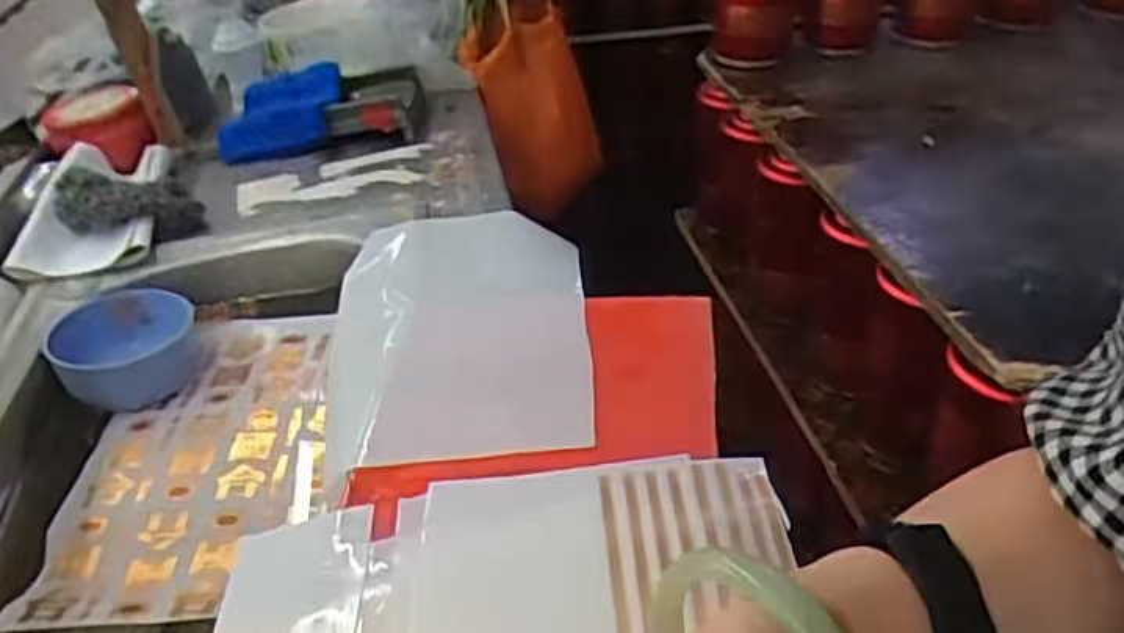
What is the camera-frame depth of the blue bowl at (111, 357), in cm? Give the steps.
Edge pixels: (42, 349), (198, 349)
Real size across the line of sight ≈ 12.9 cm
Size in the image = 198 - 42 = 156 px
Focal length ≈ 890 px
Distance = focal length · real size / size in the image = 890 · 12.9 / 156 = 73.6 cm
